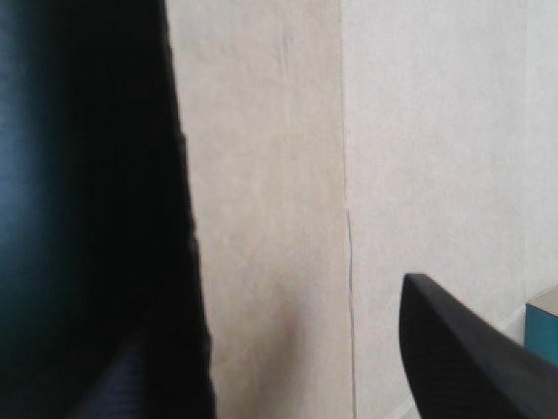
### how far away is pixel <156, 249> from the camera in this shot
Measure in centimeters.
Roughly 12.4 cm from the viewpoint.

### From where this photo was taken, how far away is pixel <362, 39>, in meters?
Approximately 0.173 m.

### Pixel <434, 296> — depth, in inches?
I'd estimate 4.1 in.

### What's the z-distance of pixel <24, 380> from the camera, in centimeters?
10.7 cm from the camera.

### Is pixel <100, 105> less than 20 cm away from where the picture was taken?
yes

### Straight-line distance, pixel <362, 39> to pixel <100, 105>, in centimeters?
Close to 10.2 cm.

